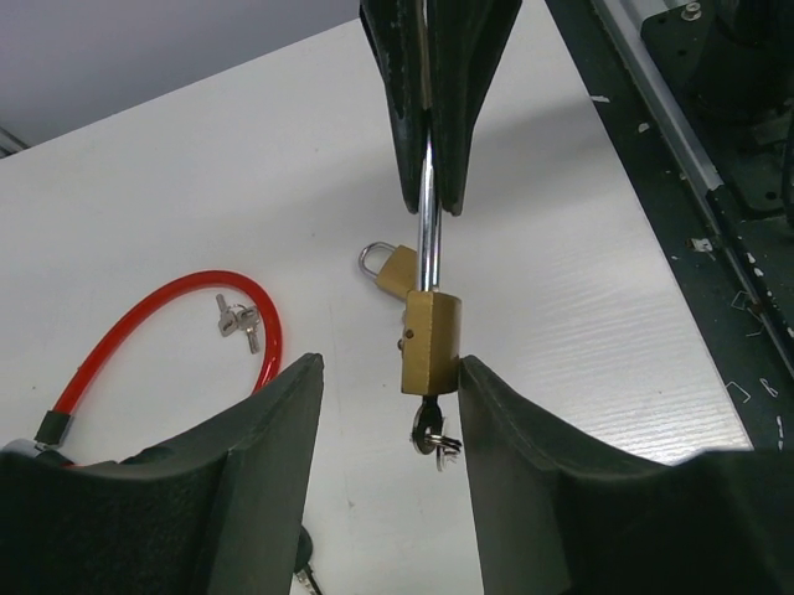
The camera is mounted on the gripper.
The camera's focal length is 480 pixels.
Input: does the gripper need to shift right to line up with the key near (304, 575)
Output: no
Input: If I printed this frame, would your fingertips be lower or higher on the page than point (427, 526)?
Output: higher
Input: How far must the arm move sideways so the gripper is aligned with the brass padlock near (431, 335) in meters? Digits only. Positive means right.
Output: 0.012
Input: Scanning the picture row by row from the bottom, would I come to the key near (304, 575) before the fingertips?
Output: yes
